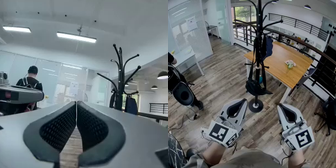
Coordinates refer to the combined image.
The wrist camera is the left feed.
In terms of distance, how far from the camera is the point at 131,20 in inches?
80.35

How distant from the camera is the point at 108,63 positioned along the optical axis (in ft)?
11.601

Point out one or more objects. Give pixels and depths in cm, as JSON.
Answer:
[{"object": "rack", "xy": [121, 80], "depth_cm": 63.3}]

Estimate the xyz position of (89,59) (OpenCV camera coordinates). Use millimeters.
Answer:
(257, -1013, 3457)

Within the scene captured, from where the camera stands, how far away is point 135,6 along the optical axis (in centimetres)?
151.8

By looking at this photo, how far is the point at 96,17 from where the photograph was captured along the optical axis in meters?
2.188

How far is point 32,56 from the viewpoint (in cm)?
311.6

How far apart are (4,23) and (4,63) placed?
206.4 centimetres

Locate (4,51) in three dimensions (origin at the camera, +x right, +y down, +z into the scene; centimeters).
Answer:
(-392.3, -135.3, 288.7)

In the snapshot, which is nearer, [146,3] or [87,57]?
[146,3]

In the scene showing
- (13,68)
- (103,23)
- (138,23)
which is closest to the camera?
(138,23)

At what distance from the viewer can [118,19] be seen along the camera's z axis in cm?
211.0

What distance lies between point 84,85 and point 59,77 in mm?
1035

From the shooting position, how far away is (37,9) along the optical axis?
188.9 centimetres

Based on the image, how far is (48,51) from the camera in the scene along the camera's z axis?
3.237 meters

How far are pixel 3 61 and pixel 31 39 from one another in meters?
1.780

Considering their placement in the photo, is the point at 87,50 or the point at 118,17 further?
the point at 87,50

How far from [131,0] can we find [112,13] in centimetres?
67.4
